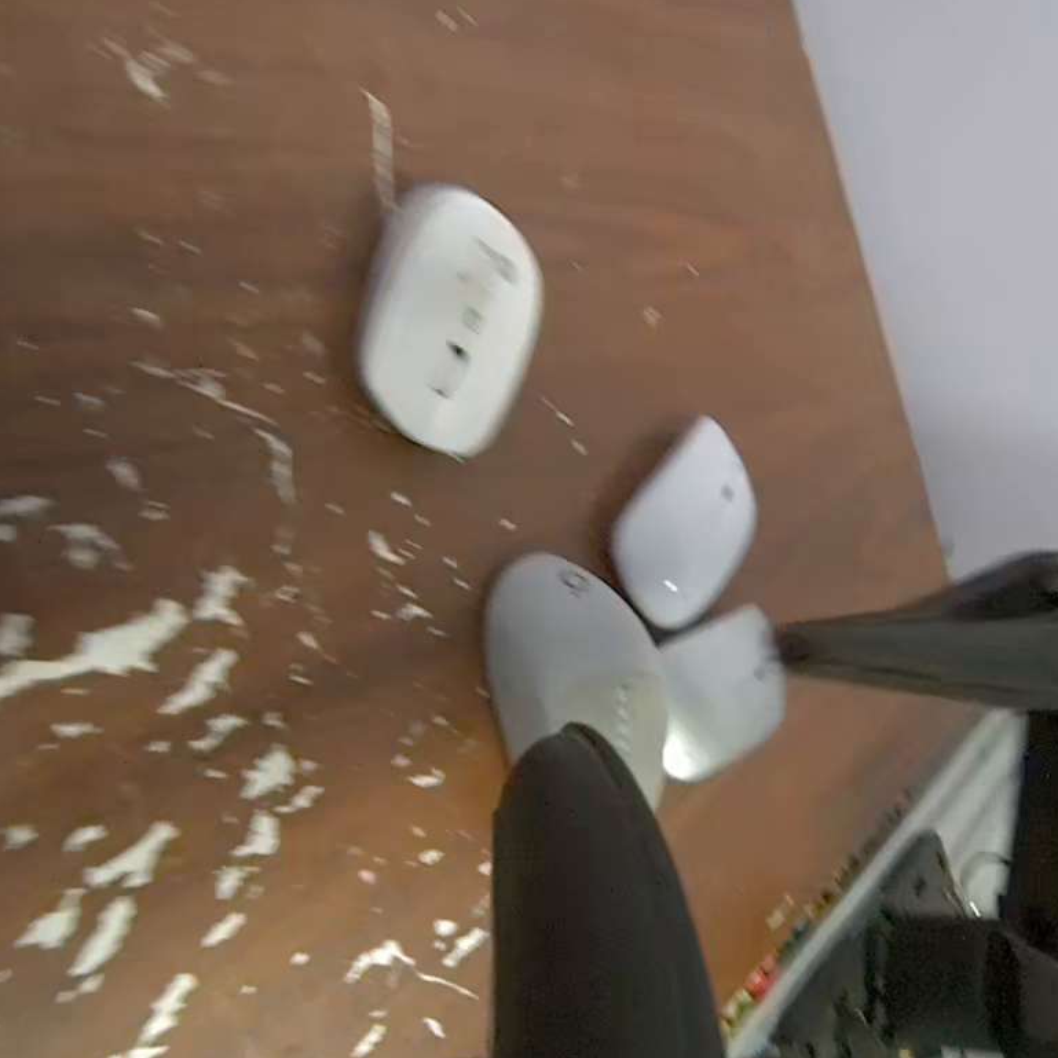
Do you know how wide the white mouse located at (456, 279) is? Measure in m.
About 0.064 meters.
